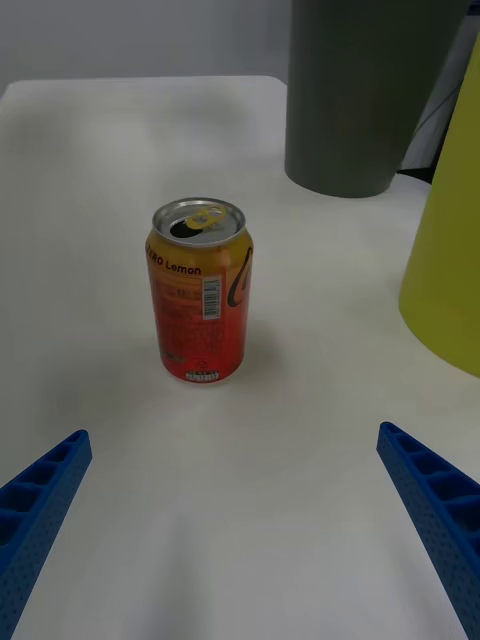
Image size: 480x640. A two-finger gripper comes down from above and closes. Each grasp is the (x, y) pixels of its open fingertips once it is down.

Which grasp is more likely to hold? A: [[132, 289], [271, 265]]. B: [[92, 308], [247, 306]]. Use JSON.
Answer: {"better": "A", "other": "slips"}

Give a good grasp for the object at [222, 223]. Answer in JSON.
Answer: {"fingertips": [[129, 262], [269, 265]]}

